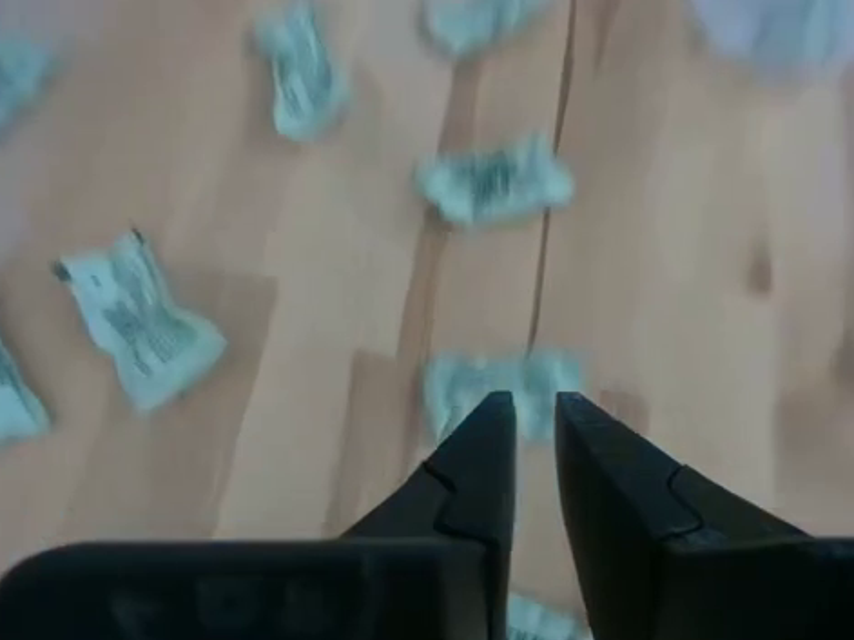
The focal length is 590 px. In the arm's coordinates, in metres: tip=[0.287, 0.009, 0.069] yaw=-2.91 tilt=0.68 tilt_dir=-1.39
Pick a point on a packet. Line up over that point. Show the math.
Packet: pixel (461, 392)
Where the gripper would land: (514, 463)
Gap right in the picture ≈ -0.017 m
Gap up in the picture ≈ 0.023 m
Picture right, in the arm's axes = (cos(yaw), sin(yaw)) = (cos(-2.91), sin(-2.91)) = (-0.973, -0.230)
Picture up, in the arm's axes = (-sin(yaw), cos(yaw)) = (0.230, -0.973)
Move = gap right × picture right + gap up × picture up = -0.017 × (-0.973, -0.230) + 0.023 × (0.230, -0.973) = (0.022, -0.018) m
New position = tip + move = (0.287, 0.009) + (0.022, -0.018) = (0.309, -0.009) m
Length of the move = √(0.022² + (-0.018)²) = 0.028 m
Lined up already (within 0.02 m)? 0.028 ≥ 0.02, so no
